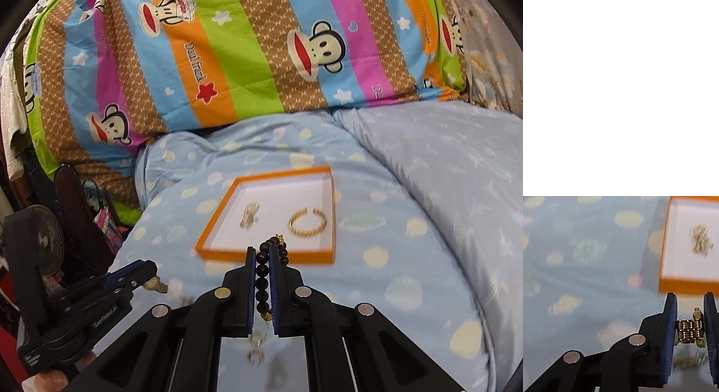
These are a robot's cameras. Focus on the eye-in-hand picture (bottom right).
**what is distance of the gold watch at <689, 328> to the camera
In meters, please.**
0.115 m

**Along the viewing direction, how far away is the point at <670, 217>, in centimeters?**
34.0 cm

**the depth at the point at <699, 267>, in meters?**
0.273 m

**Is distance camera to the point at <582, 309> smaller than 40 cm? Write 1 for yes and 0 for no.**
1

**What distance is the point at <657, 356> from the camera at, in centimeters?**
8.1 cm

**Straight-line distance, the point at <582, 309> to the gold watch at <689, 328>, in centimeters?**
16.5 cm

